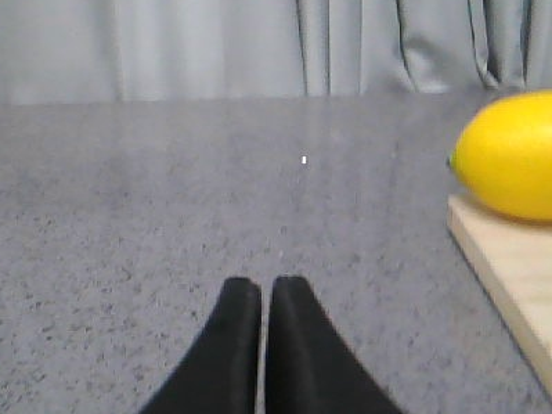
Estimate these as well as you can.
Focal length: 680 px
From where the picture was taken, the spot at (320, 51) is about seventy centimetres away.
The spot at (276, 315) appears at a camera distance of ten centimetres.
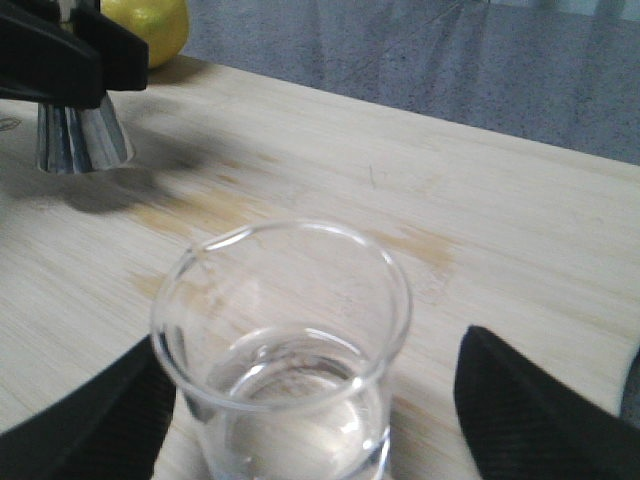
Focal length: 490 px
From where the picture was taken, the spot at (232, 422) is about thirteen centimetres away.
The spot at (403, 139) appears at a camera distance of twenty-seven centimetres.
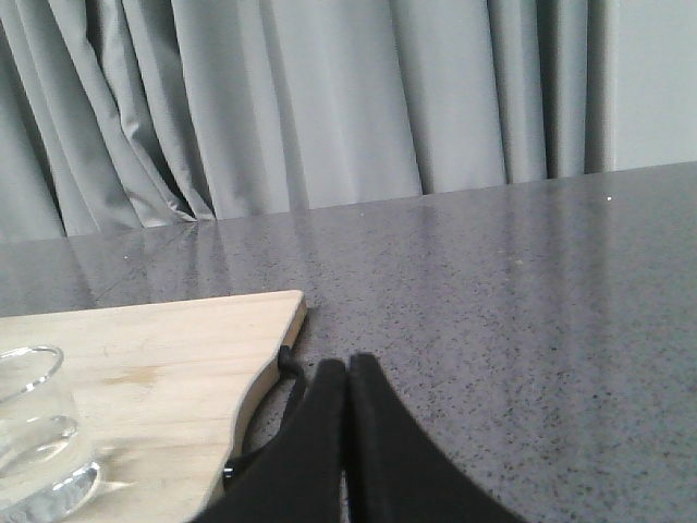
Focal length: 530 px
From where the picture was taken, the spot at (57, 314) is about forty-four centimetres away.
The spot at (386, 442) appears at a camera distance of eight centimetres.
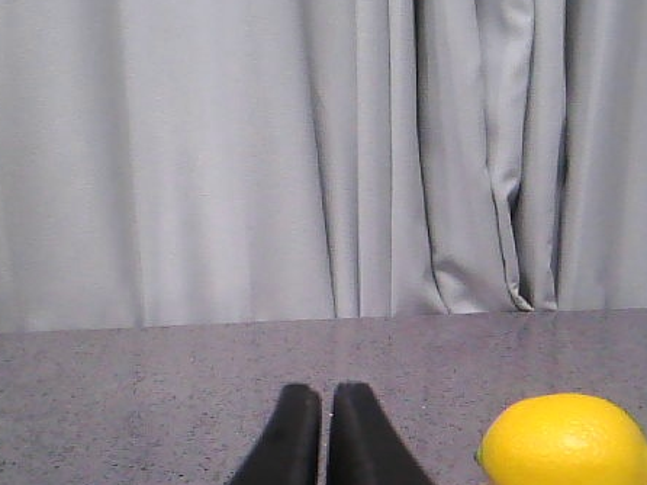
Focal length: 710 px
From where the picture was taken, the spot at (70, 447) is about fifty-one centimetres away.
The spot at (473, 119) appears at a camera distance of sixty-seven centimetres.
